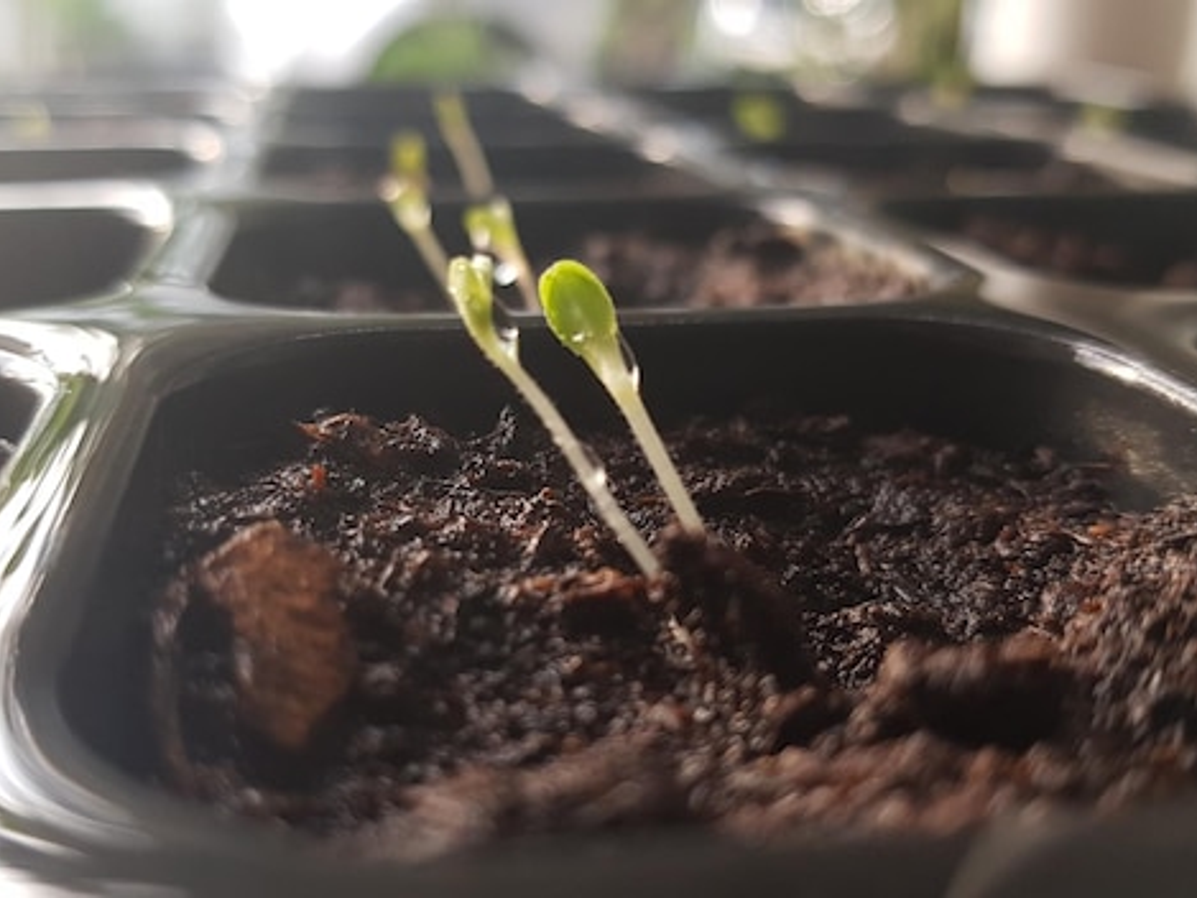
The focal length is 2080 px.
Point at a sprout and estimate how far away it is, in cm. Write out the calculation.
Position in the image: (557, 427)
Opposite edges: (450, 261), (652, 577)
Apparent span = √((652 − 450)² + (577 − 261)²) = 375 px
Physical span ≈ 1.8 cm
Distance = focal length × physical span / apparent span = 2080 × 1.8 / 375 = 10.0 cm
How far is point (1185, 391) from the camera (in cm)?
10.5
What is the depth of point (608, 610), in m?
0.09
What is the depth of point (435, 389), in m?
0.11
